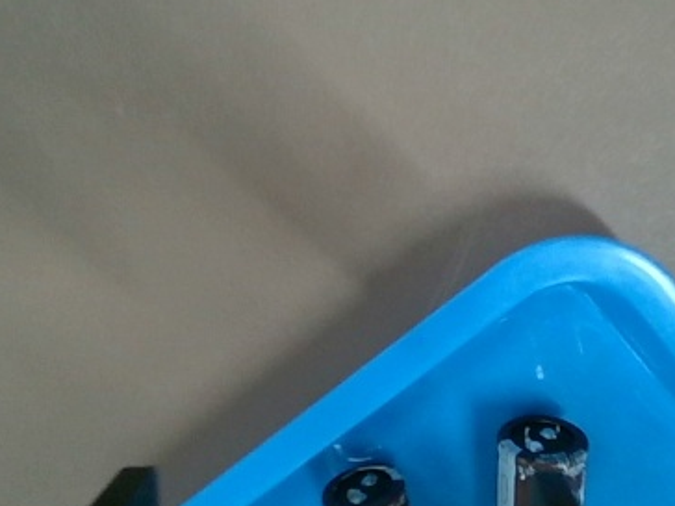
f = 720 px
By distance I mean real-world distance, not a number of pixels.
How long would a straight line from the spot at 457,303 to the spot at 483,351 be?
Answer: It's about 4.3 cm.
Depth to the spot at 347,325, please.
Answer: The depth is 25.4 cm.
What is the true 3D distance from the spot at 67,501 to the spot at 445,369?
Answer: The distance is about 16.0 cm.
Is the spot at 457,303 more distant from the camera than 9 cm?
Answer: yes
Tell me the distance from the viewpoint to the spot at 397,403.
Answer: The spot at 397,403 sits about 25.8 cm away.
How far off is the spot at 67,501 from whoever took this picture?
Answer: 29.1 cm or so.
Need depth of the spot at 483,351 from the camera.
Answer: 24.8 cm from the camera.
